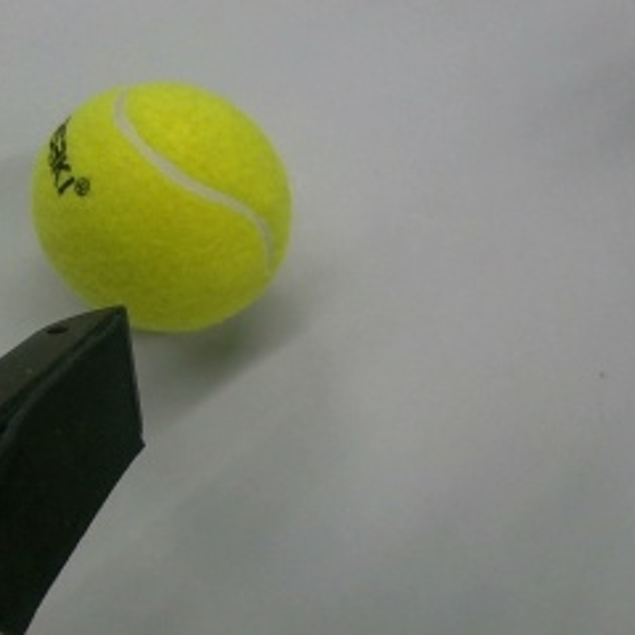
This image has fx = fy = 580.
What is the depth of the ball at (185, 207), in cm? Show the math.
True size ≈ 6.0 cm
Endpoints: (33, 207), (289, 207)
Size in the image = 289 - 33 = 256 px
Distance = focal length * true size / size in the image = 580 * 6.0 / 256 = 13.6 cm
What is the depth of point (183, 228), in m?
0.13
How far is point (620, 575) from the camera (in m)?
0.19
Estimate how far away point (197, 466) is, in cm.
16.3
